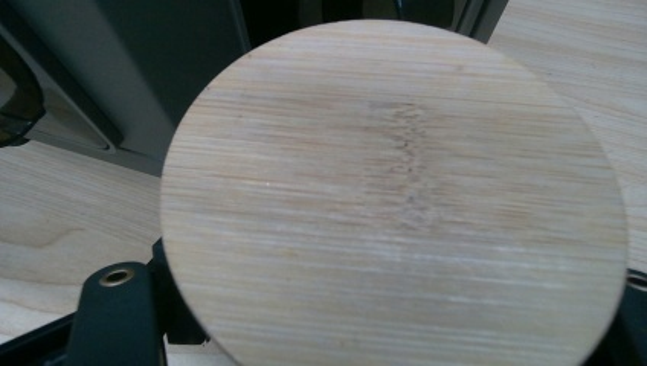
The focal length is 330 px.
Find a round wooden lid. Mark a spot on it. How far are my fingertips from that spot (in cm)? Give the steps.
Where the fingertips would meet: at (348, 208), depth ~ 11.2 cm
Round wooden lid: at (397, 199), depth ~ 6.3 cm
Forward = object depth - fingertip depth = 6.3 - 11.2 = -4.9 cm
Right of the fingertips ~ 0.5 cm
Down from the fingertips ~ -0.5 cm
Total distance = sqrt(forward**2 + right**2 + down**2) = sqrt((-4.9)**2 + 0.5**2 + (-0.5)**2) = 5.0 cm
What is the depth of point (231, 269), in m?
0.060
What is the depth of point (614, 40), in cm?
21.9
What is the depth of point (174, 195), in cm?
6.5
